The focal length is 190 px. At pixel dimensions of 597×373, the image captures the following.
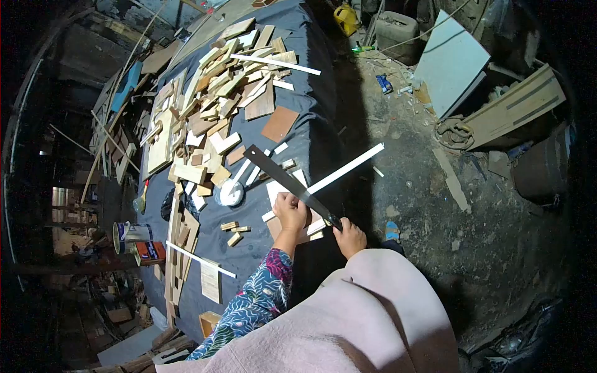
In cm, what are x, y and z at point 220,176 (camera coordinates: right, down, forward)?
(-24.3, -4.0, 62.4)

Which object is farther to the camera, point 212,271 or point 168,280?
point 168,280

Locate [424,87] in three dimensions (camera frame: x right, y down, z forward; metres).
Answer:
(0.916, -0.694, 0.943)

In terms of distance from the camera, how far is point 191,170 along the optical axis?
0.686m

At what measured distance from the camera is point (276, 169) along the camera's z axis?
1.438 ft

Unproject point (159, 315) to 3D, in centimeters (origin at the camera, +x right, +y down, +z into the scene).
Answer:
(-179.8, 173.2, 167.9)

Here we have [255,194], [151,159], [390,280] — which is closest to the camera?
[390,280]

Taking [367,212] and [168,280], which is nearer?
[168,280]

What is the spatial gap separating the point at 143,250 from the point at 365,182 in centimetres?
129.3

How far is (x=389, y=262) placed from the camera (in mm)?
398

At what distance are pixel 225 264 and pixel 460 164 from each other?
57.01 inches

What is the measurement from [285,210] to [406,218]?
94.3 centimetres

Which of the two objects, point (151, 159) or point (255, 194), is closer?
point (255, 194)

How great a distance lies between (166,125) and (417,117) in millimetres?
1569

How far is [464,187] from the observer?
87.4cm

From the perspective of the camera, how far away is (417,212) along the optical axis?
39.61 inches

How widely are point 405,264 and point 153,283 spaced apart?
1.367 m

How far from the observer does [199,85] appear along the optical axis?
73.3 cm

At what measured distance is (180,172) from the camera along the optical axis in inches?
27.55

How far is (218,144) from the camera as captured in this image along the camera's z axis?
0.652 m

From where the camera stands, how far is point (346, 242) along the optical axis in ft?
1.495

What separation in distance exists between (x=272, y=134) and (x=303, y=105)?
5.18 inches

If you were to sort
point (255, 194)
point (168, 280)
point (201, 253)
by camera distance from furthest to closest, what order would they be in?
point (168, 280), point (201, 253), point (255, 194)
